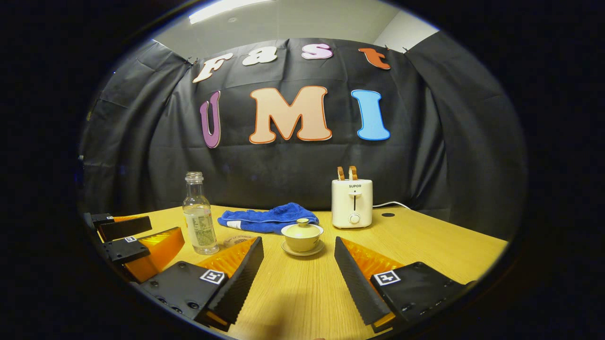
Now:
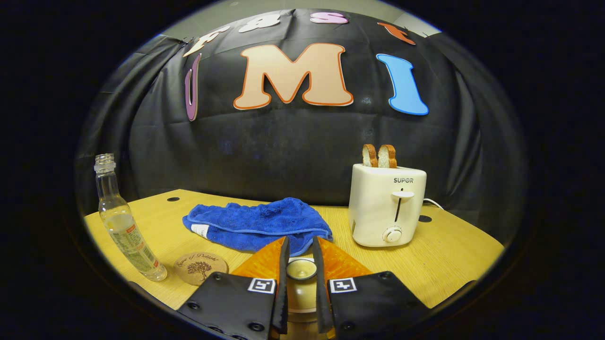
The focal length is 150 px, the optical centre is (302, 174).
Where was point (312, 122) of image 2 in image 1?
[304, 152]
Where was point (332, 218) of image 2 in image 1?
[321, 216]
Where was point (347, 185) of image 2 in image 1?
[329, 194]
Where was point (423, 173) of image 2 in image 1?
[370, 181]
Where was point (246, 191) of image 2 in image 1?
[256, 204]
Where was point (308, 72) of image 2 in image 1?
[300, 115]
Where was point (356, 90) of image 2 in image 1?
[334, 126]
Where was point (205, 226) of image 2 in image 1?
[238, 221]
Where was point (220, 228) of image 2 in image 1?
[249, 221]
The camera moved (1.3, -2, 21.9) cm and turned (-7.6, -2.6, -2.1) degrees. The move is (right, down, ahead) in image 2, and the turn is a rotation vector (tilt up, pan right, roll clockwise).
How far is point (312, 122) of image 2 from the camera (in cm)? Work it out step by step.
In image 1: (304, 152)
Lens distortion: too large to triangulate
Depth by eye ≈ 42.3 cm
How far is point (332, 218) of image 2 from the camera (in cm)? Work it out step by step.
In image 1: (321, 216)
Lens distortion: too large to triangulate
Depth by eye ≈ 41.2 cm
